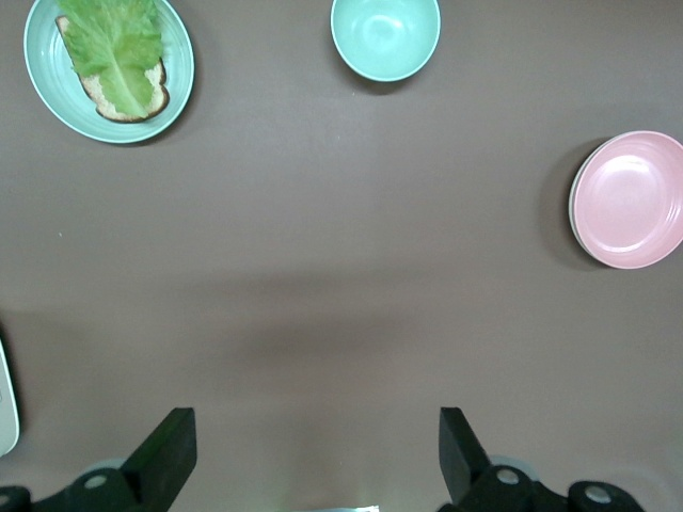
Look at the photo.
### what depth is the pink plate at
about 60.9 cm

### What depth would a depth sensor at the camera report for point (x=57, y=362)?
about 60.2 cm

### camera to point (x=337, y=400) distance pls
about 64.6 cm

